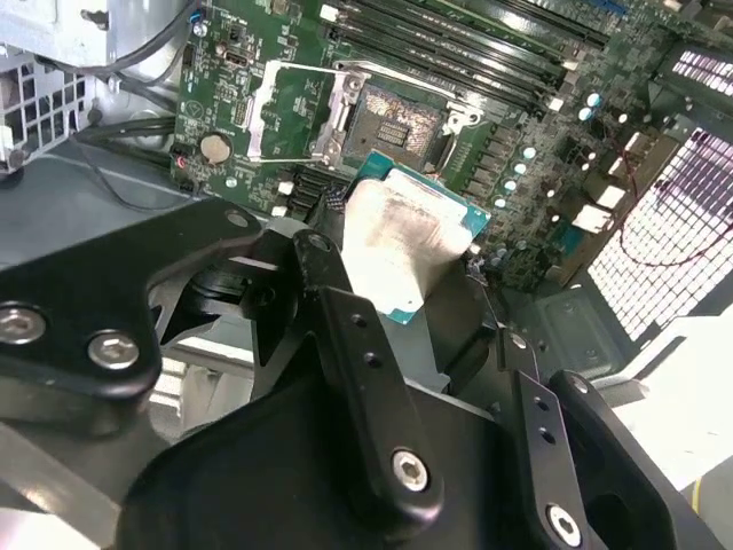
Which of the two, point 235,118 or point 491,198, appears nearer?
point 235,118

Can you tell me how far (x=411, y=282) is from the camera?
0.512 feet

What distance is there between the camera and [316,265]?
10.3 centimetres

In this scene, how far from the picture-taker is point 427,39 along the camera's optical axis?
0.275 metres

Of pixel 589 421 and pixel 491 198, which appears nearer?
pixel 589 421

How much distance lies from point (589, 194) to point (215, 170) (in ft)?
0.875

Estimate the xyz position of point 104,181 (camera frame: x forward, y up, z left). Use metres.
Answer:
(0.304, 0.062, 0.175)

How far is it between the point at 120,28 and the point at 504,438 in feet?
1.089

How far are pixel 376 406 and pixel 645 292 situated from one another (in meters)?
0.262

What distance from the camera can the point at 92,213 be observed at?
0.283m

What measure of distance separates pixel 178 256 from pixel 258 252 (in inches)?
1.00

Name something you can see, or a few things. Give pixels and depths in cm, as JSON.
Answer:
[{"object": "cpu cover", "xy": [330, 115], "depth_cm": 29.6}]

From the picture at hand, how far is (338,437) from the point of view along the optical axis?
0.068 m

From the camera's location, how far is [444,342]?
0.138 meters

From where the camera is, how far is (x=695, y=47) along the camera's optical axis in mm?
254

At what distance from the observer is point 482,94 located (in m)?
0.293

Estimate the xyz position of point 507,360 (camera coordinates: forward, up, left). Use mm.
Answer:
(109, -21, -34)
